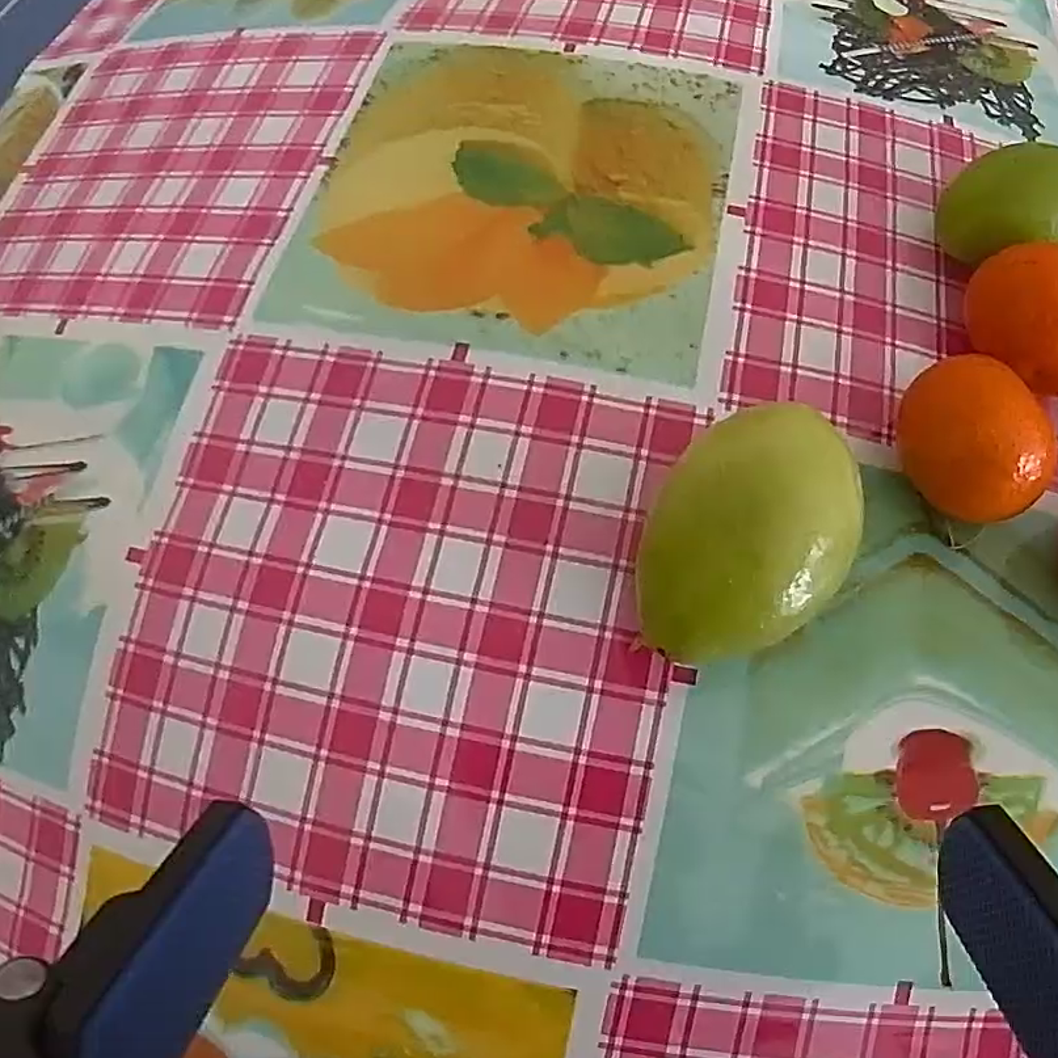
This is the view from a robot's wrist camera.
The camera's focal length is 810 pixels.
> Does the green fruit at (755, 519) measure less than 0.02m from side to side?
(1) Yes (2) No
2
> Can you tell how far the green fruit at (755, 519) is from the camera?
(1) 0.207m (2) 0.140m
2
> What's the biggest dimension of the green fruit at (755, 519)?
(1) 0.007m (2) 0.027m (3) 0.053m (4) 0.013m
3
